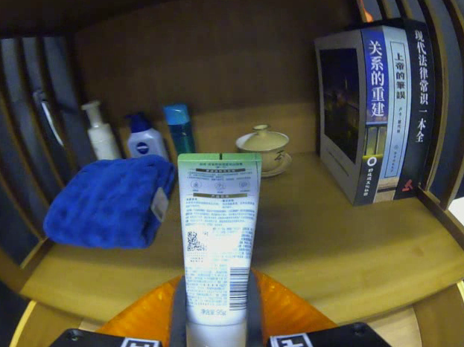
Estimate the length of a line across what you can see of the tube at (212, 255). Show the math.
True span ≈ 3.4 cm
Endpoints: (183, 255), (251, 255)
Span in the image = 251 - 183 = 68 px
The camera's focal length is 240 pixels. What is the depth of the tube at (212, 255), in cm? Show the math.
Distance from the camera = focal length * true span / span in the image = 240 * 3.4 / 68 = 12.0 cm
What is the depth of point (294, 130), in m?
0.432
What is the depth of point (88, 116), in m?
0.395
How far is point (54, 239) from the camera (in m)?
0.278
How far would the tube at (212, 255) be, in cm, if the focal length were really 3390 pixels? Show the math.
Distance from the camera = focal length * true span / span in the image = 3390 * 3.4 / 68 = 169.5 cm
